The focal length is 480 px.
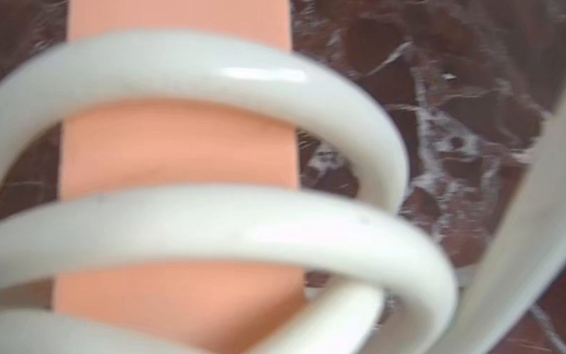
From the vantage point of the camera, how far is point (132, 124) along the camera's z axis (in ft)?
0.200

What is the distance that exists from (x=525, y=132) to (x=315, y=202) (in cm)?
46.3

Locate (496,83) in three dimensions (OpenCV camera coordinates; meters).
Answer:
(0.182, -0.071, 0.493)

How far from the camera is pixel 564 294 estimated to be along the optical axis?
0.398 meters

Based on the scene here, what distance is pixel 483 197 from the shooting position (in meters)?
0.425

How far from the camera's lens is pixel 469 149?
44.7cm

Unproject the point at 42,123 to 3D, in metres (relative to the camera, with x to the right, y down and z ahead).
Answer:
(-0.030, -0.006, 0.057)

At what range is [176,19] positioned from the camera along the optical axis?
0.223 ft

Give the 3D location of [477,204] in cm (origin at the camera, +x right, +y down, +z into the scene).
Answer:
(14.8, 2.5, 42.0)

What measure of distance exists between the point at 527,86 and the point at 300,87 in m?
0.490

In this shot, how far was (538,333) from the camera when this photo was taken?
1.230ft

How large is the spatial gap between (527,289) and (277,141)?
4.5 cm

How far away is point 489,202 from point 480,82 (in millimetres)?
117

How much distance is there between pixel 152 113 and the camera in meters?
0.062

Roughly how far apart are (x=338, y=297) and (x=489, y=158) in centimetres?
42.2

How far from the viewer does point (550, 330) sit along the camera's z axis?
37.9 centimetres

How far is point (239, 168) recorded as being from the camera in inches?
2.46
